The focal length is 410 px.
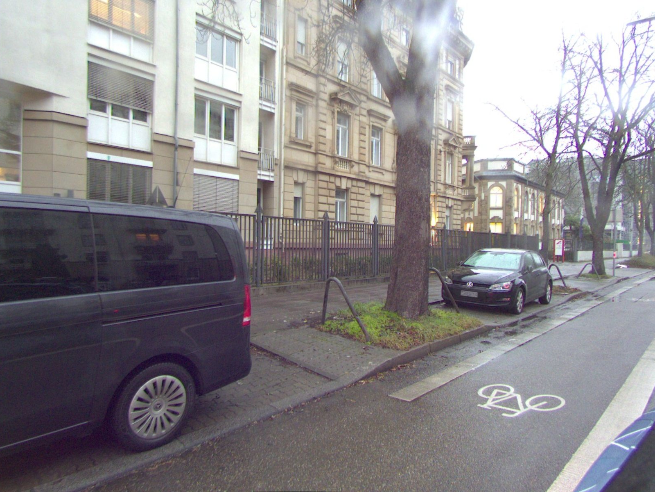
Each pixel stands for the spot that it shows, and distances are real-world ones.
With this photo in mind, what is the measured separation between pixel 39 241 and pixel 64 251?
0.51 ft

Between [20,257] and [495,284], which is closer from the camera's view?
[20,257]

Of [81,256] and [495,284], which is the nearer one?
[81,256]

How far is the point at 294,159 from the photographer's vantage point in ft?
62.4

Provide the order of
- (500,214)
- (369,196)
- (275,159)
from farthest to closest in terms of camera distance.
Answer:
(500,214), (369,196), (275,159)

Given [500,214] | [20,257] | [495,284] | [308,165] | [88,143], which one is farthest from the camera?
[500,214]

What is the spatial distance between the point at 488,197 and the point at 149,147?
3546 cm

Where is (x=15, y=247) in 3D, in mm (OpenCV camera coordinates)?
(-1949, 8, 2406)

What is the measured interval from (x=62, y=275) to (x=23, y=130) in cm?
1198

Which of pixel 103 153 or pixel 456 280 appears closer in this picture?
pixel 456 280

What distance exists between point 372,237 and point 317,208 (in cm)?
681

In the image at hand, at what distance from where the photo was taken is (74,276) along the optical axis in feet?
8.60

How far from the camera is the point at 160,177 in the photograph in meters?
14.1

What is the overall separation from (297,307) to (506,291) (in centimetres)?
466

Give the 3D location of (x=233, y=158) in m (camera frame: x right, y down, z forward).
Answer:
(-3.91, -3.50, 16.66)

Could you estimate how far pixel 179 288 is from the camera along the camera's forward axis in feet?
10.3

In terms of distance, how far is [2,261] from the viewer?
2.30 metres

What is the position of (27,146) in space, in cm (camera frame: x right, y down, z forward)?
(-890, -283, 1141)

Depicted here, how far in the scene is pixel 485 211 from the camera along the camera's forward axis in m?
41.6

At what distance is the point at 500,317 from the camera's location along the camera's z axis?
8.91 m

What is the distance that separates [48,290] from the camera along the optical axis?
248 cm

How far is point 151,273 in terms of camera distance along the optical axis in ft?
9.76

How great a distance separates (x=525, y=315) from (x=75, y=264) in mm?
9406
